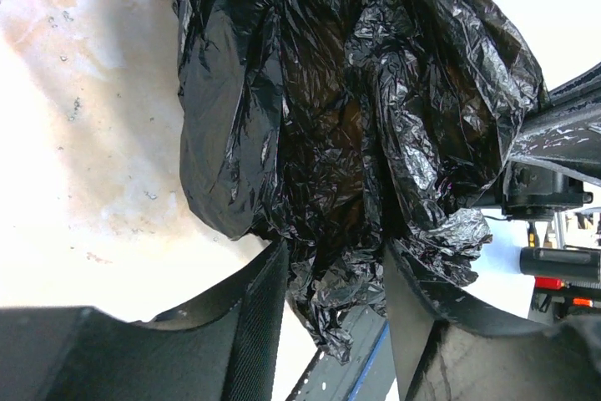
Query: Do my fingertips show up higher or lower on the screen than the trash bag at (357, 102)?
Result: Lower
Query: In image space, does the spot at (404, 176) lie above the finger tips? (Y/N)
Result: Y
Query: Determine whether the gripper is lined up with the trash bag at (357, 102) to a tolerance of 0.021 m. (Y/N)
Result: N
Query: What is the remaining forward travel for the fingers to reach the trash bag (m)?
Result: About 0.032 m
